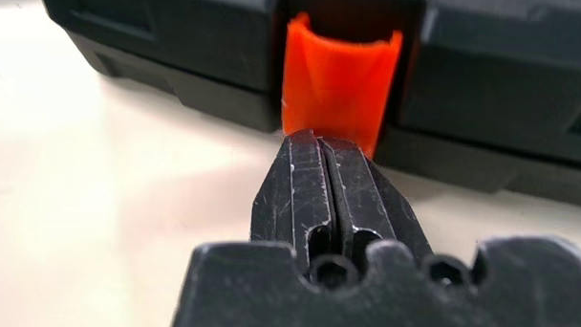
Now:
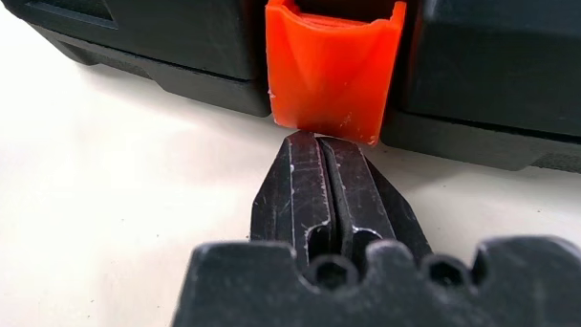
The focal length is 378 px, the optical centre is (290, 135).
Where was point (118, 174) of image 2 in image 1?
[127, 177]
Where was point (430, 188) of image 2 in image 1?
[418, 206]
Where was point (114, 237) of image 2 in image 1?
[118, 235]
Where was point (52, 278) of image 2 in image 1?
[52, 270]
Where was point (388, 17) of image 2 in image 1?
[388, 41]
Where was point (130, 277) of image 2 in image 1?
[130, 273]
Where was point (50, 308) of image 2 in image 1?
[46, 298]
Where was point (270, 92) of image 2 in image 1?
[283, 102]
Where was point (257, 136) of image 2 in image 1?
[262, 152]
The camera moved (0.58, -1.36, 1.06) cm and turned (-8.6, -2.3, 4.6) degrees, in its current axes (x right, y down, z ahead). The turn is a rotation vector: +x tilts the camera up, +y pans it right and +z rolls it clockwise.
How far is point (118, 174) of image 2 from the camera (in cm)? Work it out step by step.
Same point in image 1: (127, 177)
Lens distortion: small
Without the rotation = (127, 177) rotated by (8.6, 2.3, -4.6) degrees = (147, 132)
Parallax in y = 132 − 174 = -42 px
Pixels from centre = 132 − 135 = -3 px
Depth = (focal length × move down − pixels from centre × move ahead) ÷ parallax = (378 × (-1.36) − (-3) × 1.06) ÷ (-42) = (-514.08 − (-3.18)) ÷ (-42) = -510.9 ÷ (-42) = 12.2 cm
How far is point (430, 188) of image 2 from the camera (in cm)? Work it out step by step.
Same point in image 1: (418, 206)
Lens distortion: small
Without the rotation = (418, 206) rotated by (8.6, 2.3, -4.6) degrees = (436, 138)
Parallax in y = 138 − 188 = -50 px
Pixels from centre = 138 − 135 = 3 px
Depth = (focal length × move down − pixels from centre × move ahead) ÷ parallax = (378 × (-1.36) − 3 × 1.06) ÷ (-50) = (-514.08 − 3.18) ÷ (-50) = -517.26 ÷ (-50) = 10.3 cm
